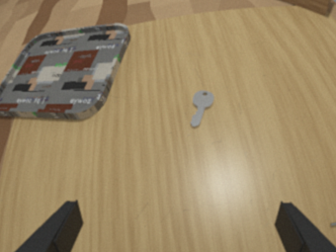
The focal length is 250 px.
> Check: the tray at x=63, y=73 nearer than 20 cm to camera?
Nope
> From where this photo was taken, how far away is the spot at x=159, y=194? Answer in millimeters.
Roughly 190 mm
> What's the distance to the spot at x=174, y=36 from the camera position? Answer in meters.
Roughly 0.291 m
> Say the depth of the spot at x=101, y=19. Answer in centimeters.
Roughly 34.5 cm
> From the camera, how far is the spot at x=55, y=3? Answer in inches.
Roughly 16.4 in
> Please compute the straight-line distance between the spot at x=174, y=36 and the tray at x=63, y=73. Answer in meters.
Roughly 0.140 m
